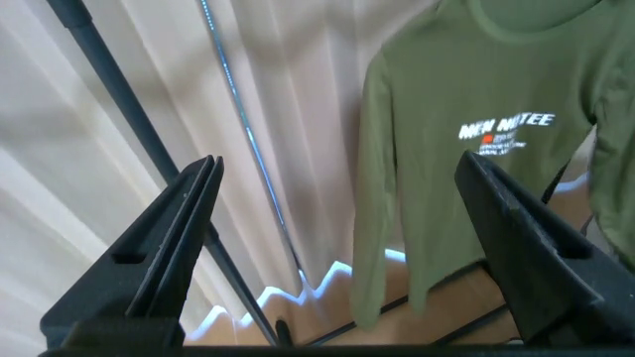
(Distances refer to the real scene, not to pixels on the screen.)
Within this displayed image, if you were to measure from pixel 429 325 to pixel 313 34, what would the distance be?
94.5 centimetres

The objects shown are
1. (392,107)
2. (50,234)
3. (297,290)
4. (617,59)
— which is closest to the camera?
(617,59)

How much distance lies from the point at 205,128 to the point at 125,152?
143 mm

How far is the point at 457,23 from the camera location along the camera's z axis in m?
0.361

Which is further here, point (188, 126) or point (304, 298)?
point (304, 298)

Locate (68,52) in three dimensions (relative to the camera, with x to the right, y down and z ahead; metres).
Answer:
(-0.337, -0.175, 0.442)

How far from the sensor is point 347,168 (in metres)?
0.751

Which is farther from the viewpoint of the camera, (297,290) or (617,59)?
(297,290)

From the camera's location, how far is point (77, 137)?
0.515 m

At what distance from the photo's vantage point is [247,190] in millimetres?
700

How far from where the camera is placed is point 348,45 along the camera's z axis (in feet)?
1.827

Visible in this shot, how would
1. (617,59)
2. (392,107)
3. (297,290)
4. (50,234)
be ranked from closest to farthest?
1. (617,59)
2. (392,107)
3. (50,234)
4. (297,290)

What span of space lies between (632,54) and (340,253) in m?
0.807

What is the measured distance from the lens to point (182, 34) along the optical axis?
46.1 cm

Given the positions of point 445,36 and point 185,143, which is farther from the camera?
point 185,143

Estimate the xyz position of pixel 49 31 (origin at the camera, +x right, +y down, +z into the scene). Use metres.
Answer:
(-0.345, -0.193, 0.420)

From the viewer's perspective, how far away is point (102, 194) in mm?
606

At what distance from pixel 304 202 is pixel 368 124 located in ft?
1.153

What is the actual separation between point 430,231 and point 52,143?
663 mm

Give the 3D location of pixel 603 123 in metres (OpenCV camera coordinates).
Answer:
(0.334, -0.064, 0.366)

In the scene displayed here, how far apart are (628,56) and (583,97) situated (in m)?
0.055

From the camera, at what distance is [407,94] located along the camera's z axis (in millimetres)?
439

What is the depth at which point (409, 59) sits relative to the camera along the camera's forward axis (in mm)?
407
